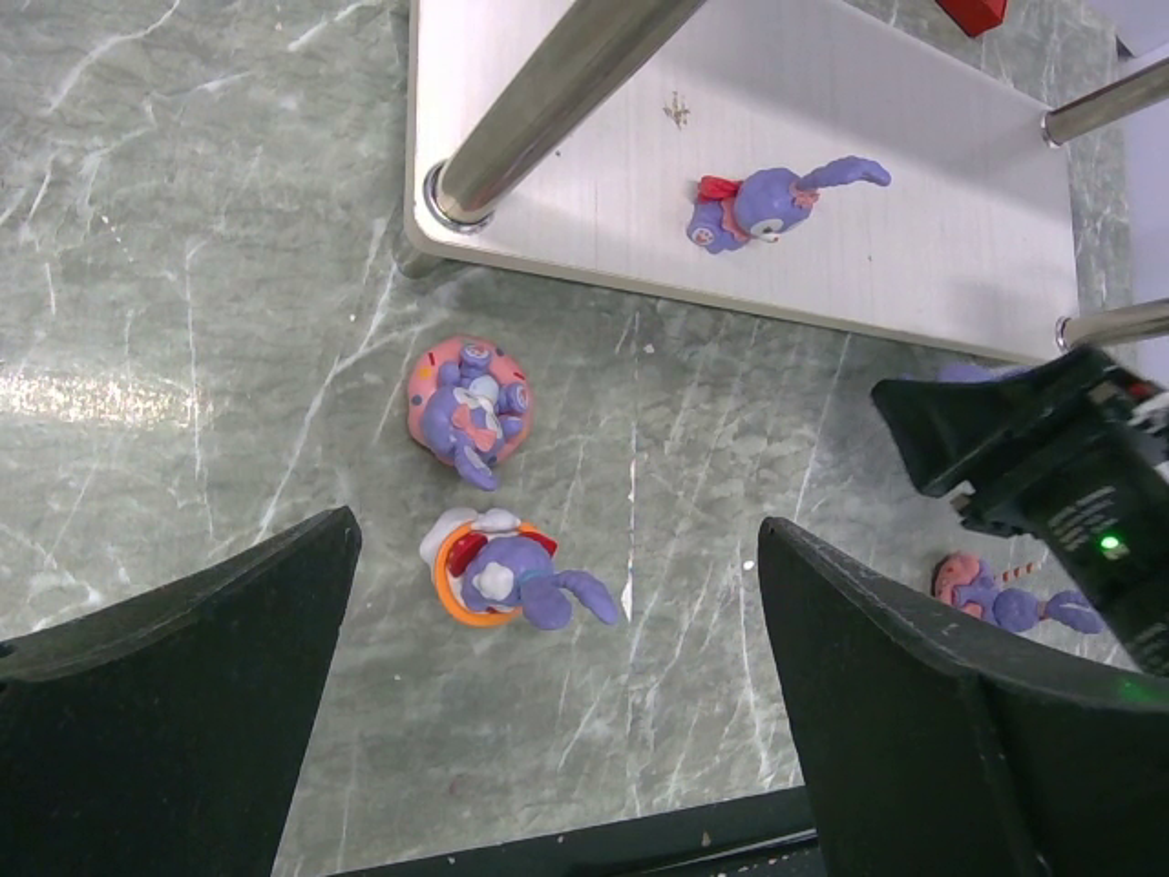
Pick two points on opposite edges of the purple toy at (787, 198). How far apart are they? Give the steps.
Actual size ≈ 2.6 cm
Endpoints: (784, 169), (792, 229)
Apparent size = sqrt((792 - 784)^2 + (229 - 169)^2) = 61 px
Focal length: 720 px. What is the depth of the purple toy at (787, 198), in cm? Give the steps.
Depth = focal length * actual size / apparent size = 720 * 2.6 / 61 = 30.7 cm
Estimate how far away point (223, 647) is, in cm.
9.7
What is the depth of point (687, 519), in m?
0.411
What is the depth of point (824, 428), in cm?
47.3
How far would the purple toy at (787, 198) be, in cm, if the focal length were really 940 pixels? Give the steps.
Depth = focal length * actual size / apparent size = 940 * 2.6 / 61 = 40.1 cm
